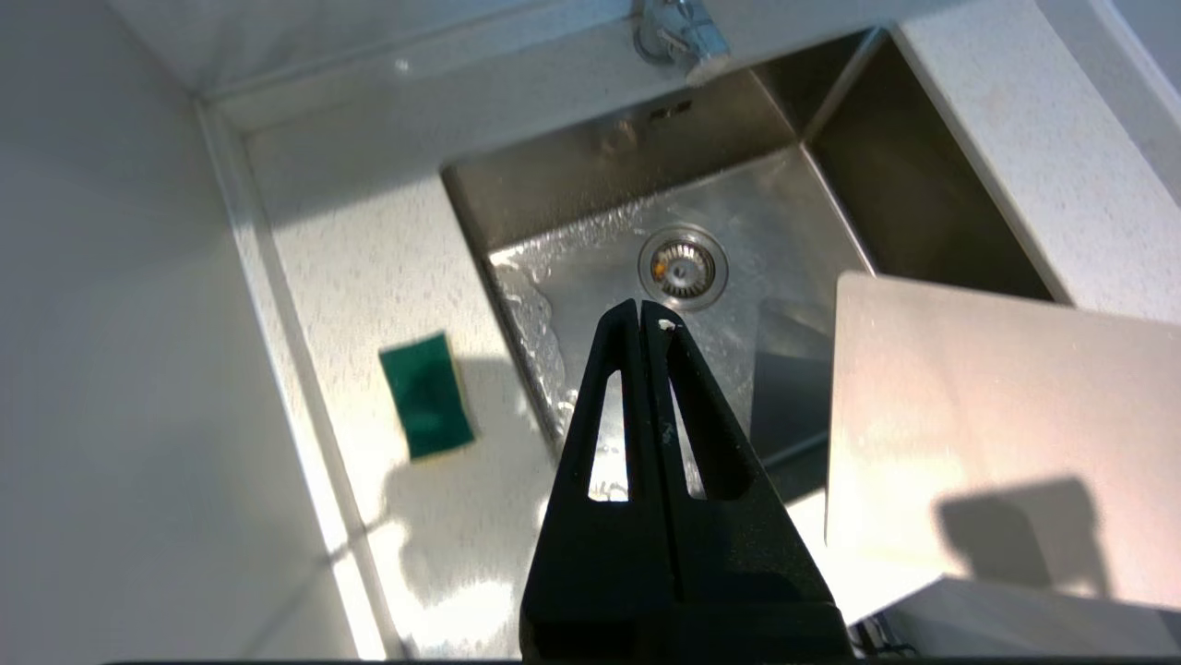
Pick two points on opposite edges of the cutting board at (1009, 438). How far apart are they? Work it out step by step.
Actual size ~ 24.7 cm
Edge pixels: (988, 578), (1031, 302)
Size in the image = sqrt((1031 - 988)**2 + (578 - 302)**2) = 279 px
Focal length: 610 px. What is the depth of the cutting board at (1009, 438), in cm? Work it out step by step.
Distance from the camera = focal length * actual size / size in the image = 610 * 24.7 / 279 = 54.0 cm
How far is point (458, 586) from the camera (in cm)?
45.9
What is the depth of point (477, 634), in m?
0.452
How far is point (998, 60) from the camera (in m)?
0.628
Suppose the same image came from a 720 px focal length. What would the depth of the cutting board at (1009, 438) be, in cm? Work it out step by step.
Distance from the camera = focal length * actual size / size in the image = 720 * 24.7 / 279 = 63.7 cm
